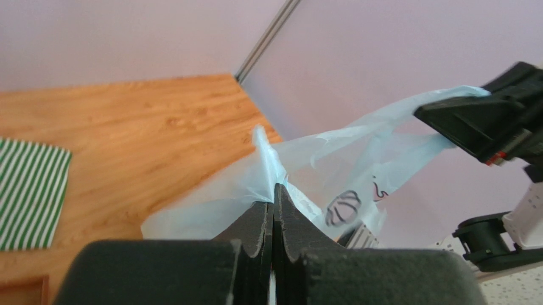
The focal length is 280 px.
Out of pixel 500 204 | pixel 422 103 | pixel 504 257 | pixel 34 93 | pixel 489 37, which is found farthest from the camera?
pixel 500 204

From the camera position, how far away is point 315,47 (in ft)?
2.896

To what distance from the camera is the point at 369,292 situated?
0.101 feet

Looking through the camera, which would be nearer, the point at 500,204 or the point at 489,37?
the point at 489,37

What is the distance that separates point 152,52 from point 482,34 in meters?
0.815

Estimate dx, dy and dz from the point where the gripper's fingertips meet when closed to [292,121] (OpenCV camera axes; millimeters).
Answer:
(64, -140, 855)

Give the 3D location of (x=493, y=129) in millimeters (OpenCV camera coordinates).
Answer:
(224, -27, 281)

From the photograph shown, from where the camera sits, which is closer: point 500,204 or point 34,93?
point 34,93

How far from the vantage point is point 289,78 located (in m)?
0.964

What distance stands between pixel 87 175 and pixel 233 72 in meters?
0.672

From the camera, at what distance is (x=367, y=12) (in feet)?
2.533

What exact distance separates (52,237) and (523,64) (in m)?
0.672

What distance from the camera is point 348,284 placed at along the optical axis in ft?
0.102

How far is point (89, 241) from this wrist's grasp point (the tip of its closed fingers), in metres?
0.477

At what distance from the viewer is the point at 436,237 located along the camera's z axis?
0.863 metres

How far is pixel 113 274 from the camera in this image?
31mm

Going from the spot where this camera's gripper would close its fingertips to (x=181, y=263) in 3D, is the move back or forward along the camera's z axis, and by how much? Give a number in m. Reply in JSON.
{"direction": "back", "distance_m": 0.117}

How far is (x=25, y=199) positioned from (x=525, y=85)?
69.5 cm

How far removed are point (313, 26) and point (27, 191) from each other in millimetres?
821

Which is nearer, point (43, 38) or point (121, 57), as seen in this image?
point (43, 38)

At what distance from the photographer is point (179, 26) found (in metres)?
0.685

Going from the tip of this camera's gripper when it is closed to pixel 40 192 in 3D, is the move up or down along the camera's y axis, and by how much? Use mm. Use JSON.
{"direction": "down", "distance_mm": 44}

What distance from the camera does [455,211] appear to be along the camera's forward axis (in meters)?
0.808

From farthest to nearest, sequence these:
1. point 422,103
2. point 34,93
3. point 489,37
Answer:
1. point 489,37
2. point 34,93
3. point 422,103

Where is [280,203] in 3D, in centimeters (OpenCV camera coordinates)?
(0.2, 2.0, 11.5)

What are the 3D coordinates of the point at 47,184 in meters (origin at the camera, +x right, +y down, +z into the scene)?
(-0.398, 0.051, 0.475)

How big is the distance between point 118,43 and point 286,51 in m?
0.519
